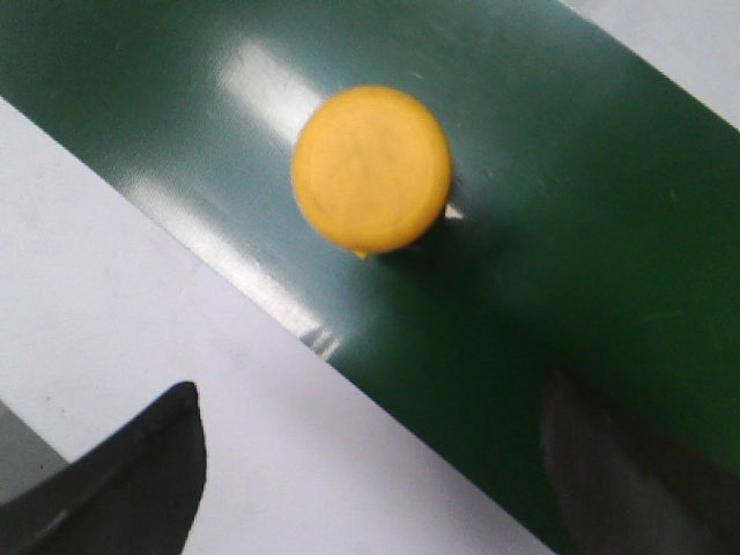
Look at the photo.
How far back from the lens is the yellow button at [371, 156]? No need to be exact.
4 in
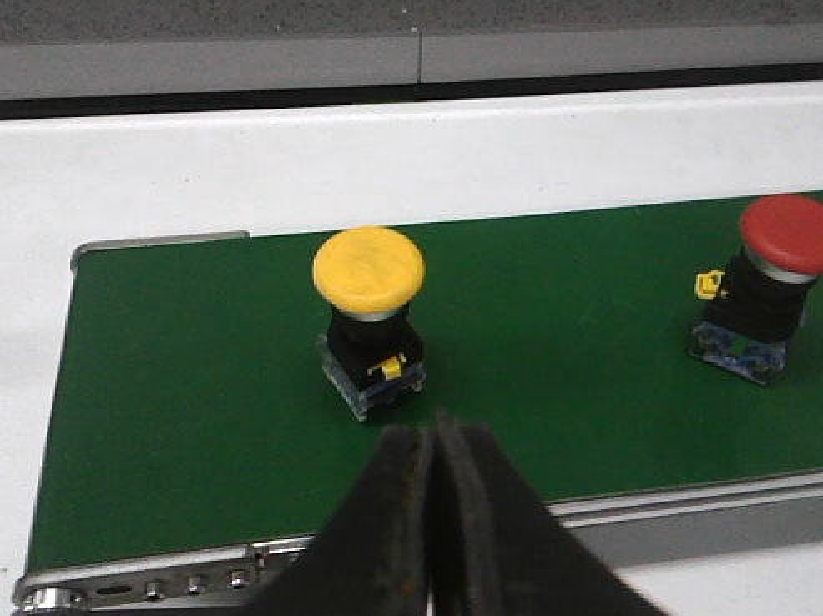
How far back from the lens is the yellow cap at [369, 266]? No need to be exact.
11 in
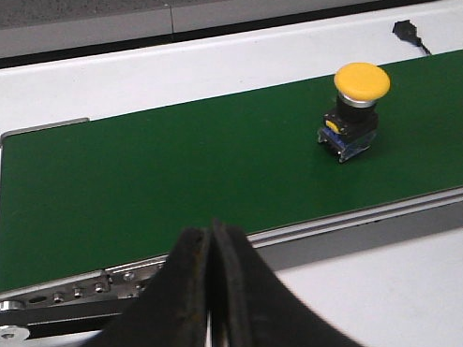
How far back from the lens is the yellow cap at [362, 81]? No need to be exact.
13 in
